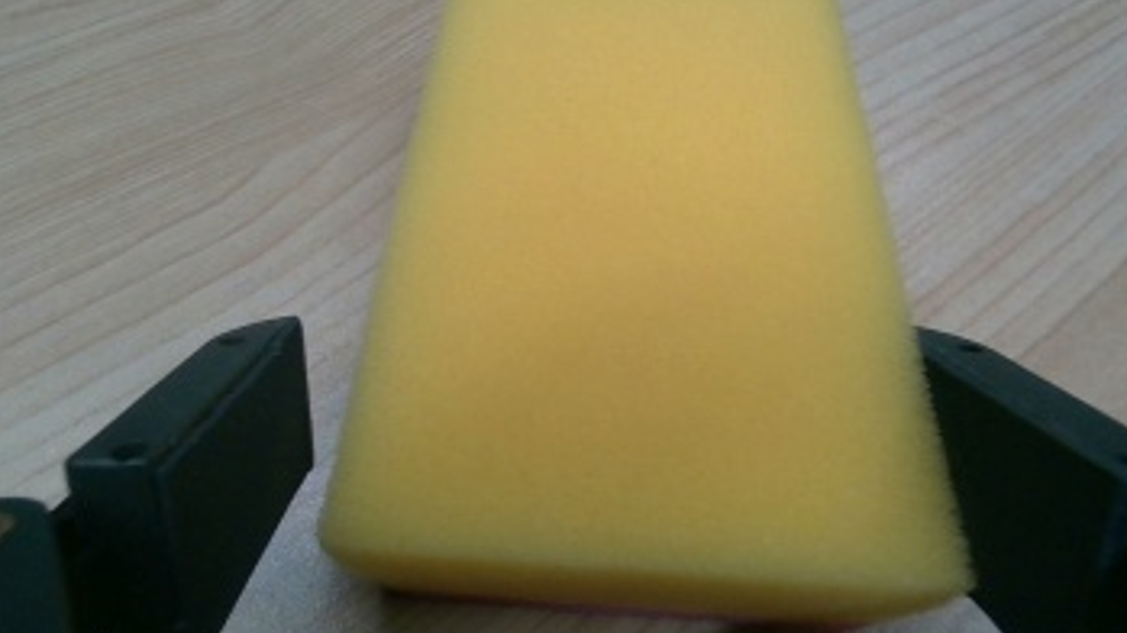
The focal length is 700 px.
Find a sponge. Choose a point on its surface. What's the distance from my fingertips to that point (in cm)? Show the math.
Where the fingertips would meet: pixel (576, 363), depth ≈ 11.4 cm
Sponge: pixel (631, 301), depth ≈ 8.3 cm
Forward = object depth - fingertip depth = 8.3 - 11.4 = -3.1 cm
Right of the fingertips ≈ 0.4 cm
Down from the fingertips ≈ -0.9 cm
Total distance = sqrt(forward^2 + right^2 + down^2) = sqrt((-3.1)^2 + 0.4^2 + (-0.9)^2) = 3.3 cm
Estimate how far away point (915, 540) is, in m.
0.07
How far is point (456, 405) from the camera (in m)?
0.08
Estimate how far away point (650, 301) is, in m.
0.08
